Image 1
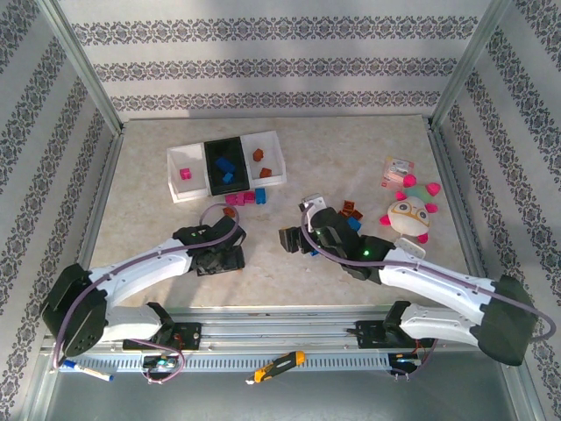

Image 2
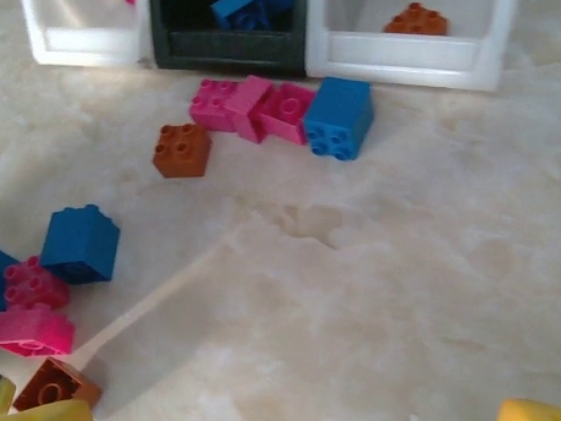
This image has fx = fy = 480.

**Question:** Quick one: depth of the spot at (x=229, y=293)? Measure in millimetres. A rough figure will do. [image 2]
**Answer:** 288 millimetres

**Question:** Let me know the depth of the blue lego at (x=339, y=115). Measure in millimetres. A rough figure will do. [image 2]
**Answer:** 297 millimetres

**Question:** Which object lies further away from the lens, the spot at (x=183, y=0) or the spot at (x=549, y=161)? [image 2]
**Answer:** the spot at (x=183, y=0)

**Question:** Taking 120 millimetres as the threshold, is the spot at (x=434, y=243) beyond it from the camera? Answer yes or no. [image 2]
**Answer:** yes

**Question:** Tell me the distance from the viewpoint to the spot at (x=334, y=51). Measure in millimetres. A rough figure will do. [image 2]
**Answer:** 315 millimetres

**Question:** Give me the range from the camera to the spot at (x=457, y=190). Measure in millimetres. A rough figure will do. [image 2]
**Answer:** 287 millimetres

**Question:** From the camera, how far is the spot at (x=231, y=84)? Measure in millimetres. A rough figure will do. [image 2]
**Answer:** 345 millimetres

